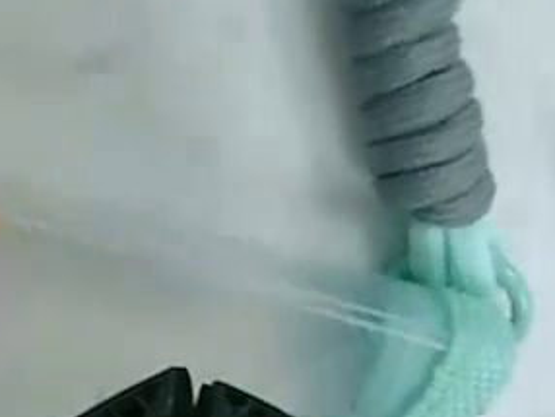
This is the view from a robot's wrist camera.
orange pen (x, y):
No orange pen in view.
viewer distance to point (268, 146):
16.5 centimetres.
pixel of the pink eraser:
Not in view.
